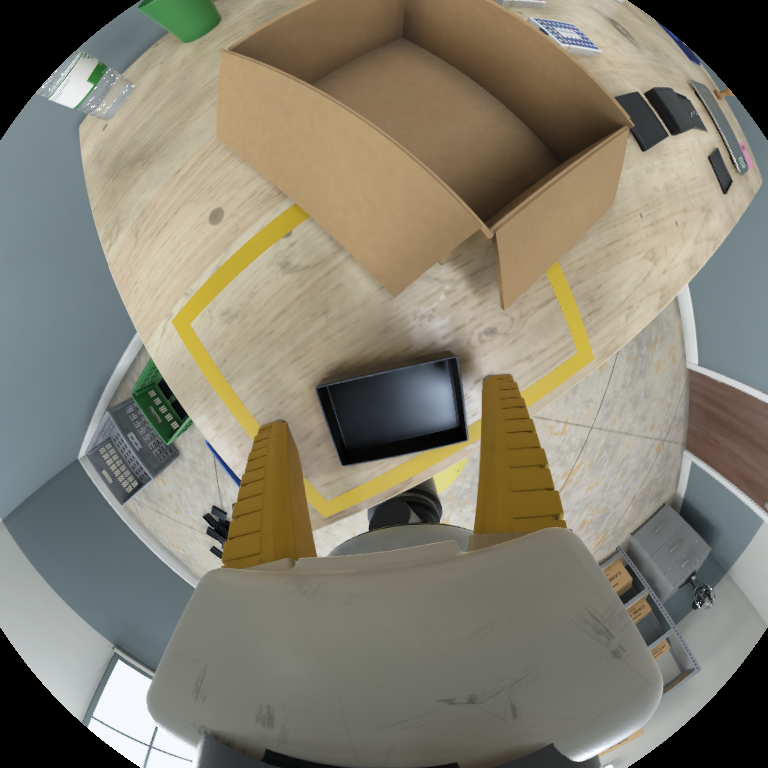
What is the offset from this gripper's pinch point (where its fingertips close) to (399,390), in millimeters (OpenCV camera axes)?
(10, -17, 28)

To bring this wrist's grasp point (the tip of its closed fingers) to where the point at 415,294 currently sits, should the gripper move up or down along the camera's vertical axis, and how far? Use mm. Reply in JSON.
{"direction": "up", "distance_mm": 81}

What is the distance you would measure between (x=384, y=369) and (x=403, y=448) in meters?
0.063

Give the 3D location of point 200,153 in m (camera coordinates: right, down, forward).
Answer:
(-0.155, -0.195, 0.134)

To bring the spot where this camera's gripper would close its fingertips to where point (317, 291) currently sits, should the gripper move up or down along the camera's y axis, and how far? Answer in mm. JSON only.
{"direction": "up", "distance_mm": 84}

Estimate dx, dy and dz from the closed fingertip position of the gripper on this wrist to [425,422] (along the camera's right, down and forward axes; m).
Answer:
(0.030, 0.008, 0.036)

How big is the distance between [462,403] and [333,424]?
92mm

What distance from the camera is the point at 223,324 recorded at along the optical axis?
18.1 cm

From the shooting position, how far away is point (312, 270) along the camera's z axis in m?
0.171

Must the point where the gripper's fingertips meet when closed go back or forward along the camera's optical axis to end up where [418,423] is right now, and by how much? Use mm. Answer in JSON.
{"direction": "forward", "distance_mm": 36}

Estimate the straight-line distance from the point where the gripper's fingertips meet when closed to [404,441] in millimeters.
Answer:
47

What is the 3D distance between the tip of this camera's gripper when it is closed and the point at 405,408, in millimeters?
36

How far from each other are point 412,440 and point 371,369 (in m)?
0.065

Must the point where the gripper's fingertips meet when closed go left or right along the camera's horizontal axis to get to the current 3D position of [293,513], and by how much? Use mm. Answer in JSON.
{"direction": "left", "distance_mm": 32}

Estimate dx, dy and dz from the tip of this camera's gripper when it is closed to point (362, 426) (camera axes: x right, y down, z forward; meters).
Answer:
(-0.018, 0.011, 0.037)

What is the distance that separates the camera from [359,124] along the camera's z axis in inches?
2.84

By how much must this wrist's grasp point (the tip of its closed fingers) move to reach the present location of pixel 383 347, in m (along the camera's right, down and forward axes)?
(-0.002, -0.046, 0.021)

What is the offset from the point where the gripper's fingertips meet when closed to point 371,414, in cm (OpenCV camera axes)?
(-1.1, 0.1, 3.4)

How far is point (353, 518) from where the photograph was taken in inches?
48.01

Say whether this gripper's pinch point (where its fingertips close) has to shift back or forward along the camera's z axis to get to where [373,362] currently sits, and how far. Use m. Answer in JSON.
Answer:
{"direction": "forward", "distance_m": 0.024}
